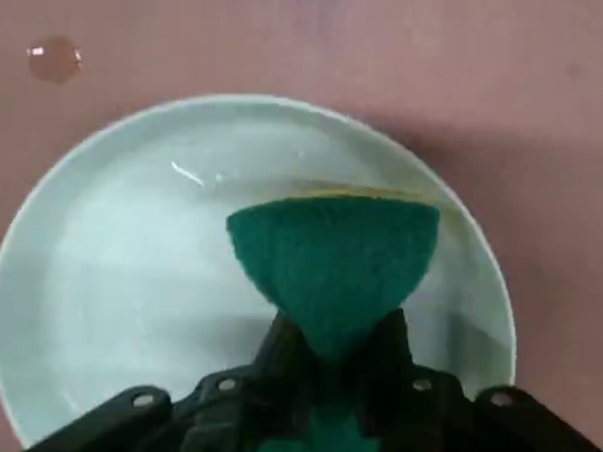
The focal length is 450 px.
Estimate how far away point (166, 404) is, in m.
0.096
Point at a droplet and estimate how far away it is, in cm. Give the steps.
Position in the image: (55, 58)
Opposite edges: (28, 60), (81, 60)
Size in the image = 81 - 28 = 53 px
Actual size: about 1.9 cm
Distance from the camera = focal length * actual size / size in the image = 450 * 1.9 / 53 = 16.1 cm
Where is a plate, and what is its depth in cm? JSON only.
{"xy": [123, 291], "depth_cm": 16.9}
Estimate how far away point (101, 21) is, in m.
0.155
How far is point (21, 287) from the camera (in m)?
0.159
